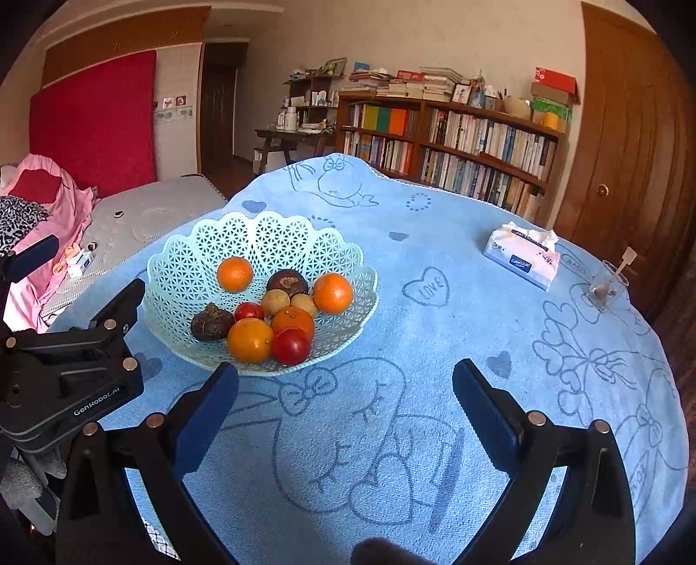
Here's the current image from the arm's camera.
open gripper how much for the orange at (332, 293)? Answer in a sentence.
The span of the orange at (332, 293) from edge to edge is 3.7 centimeters.

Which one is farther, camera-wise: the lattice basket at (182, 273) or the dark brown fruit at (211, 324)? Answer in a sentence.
From the camera's viewpoint, the farther of the lattice basket at (182, 273) and the dark brown fruit at (211, 324) is the lattice basket.

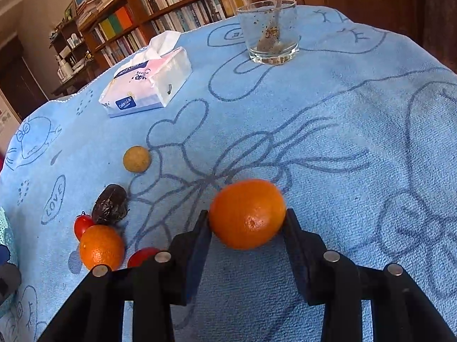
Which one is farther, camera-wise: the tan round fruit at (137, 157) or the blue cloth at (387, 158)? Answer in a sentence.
From the camera's viewpoint, the farther of the tan round fruit at (137, 157) and the blue cloth at (387, 158) is the tan round fruit.

